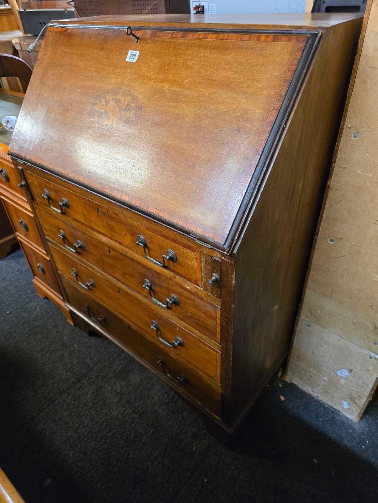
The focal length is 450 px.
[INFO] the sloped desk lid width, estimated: 0.603m
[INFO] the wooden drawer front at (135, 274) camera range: 1.232m
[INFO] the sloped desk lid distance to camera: 1.031m
